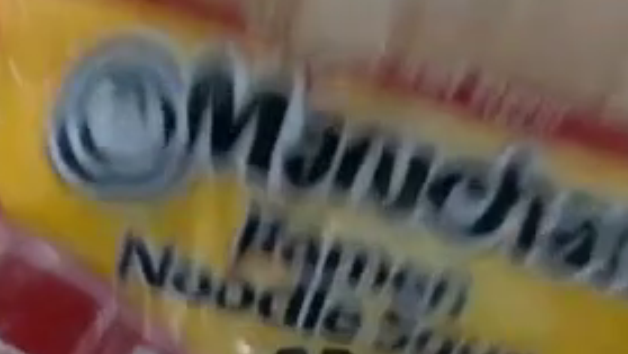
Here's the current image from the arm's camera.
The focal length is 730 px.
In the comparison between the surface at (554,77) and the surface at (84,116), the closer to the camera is the surface at (84,116).
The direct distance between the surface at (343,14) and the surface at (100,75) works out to 6 cm.
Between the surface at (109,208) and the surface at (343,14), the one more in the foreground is the surface at (109,208).
